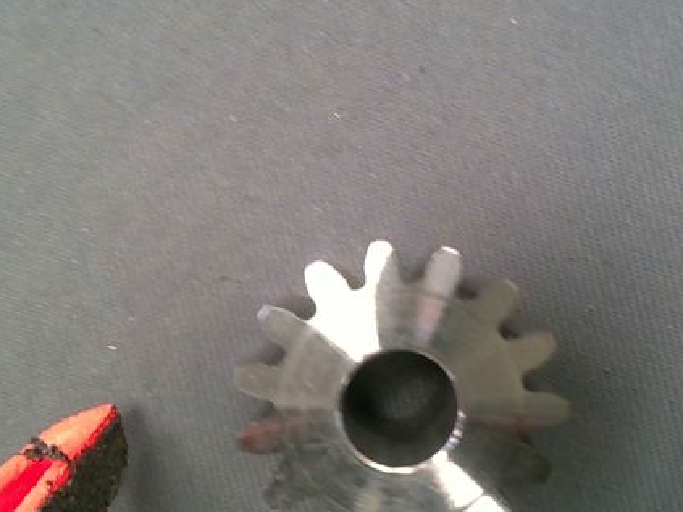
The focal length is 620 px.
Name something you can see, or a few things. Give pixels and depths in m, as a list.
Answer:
- smaller bevel gear (394,401): 0.090 m

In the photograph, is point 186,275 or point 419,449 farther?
point 186,275

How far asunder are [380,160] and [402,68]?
0.016 meters

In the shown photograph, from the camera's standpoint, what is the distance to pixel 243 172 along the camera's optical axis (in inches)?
4.06

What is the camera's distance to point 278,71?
4.04 inches

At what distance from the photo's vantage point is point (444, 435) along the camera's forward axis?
7.9 cm

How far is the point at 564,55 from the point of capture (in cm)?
10.1

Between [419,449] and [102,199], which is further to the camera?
[102,199]

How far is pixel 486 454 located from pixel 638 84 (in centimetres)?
6.5

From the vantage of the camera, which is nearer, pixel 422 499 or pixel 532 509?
pixel 422 499

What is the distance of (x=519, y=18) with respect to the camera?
0.331 feet

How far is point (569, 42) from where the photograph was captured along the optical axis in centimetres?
10.0

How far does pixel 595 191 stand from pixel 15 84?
9.8 centimetres

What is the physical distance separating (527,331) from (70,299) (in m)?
0.075

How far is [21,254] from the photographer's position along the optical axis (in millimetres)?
105

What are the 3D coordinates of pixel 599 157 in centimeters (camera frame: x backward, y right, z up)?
(-10.0, 4.3, 1.6)

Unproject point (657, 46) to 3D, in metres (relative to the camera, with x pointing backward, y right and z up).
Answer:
(-0.100, 0.052, 0.034)

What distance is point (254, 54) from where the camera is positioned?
10.3 centimetres
